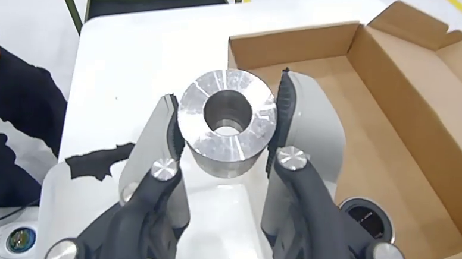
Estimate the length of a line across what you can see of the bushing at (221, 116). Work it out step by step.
Actual span ≈ 3.9 cm
Endpoints: (186, 89), (264, 150)
Span in pixels = √((264 − 186)² + (150 − 89)²) = 99 px
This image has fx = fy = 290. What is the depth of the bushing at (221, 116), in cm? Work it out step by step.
Distance = focal length × actual span ÷ span in pixels = 290 × 3.9 ÷ 99 = 11.4 cm
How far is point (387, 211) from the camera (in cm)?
31.4
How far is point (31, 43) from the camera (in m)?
1.245
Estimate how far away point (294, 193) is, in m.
0.082
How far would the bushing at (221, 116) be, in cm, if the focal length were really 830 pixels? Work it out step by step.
Distance = focal length × actual span ÷ span in pixels = 830 × 3.9 ÷ 99 = 32.7 cm
